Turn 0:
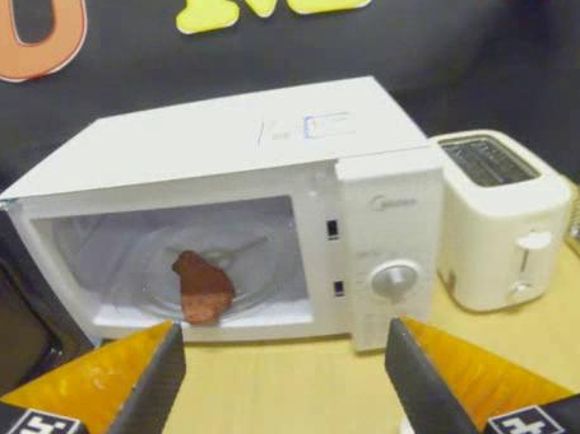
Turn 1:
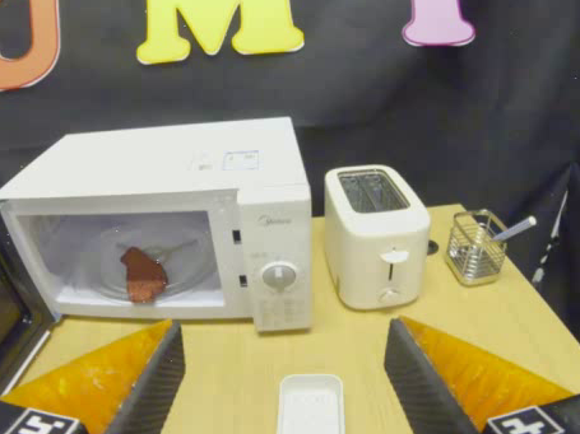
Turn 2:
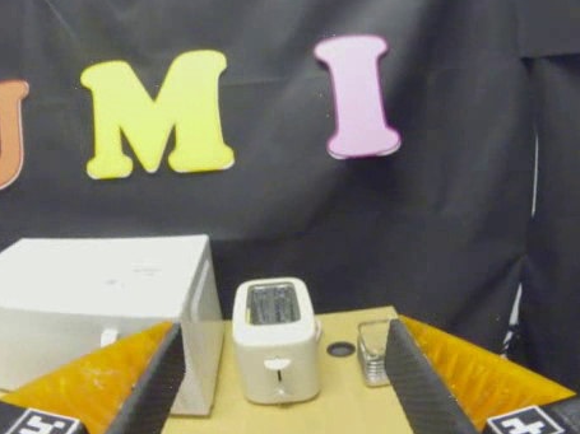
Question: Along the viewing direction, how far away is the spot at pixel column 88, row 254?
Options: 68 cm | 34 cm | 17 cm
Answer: 68 cm

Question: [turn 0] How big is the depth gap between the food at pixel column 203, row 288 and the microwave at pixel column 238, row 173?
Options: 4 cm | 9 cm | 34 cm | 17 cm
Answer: 17 cm

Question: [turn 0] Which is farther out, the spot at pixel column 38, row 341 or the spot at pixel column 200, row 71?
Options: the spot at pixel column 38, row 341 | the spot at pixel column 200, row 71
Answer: the spot at pixel column 200, row 71

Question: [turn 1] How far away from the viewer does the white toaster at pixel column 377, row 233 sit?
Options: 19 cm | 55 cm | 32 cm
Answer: 55 cm

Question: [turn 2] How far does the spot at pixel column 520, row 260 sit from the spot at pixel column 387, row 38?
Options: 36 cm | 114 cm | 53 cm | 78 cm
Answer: 78 cm

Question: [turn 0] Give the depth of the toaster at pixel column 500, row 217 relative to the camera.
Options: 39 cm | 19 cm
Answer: 39 cm

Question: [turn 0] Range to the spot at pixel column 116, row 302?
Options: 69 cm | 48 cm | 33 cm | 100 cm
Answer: 48 cm

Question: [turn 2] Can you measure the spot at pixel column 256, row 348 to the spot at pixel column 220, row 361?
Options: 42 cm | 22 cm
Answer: 22 cm

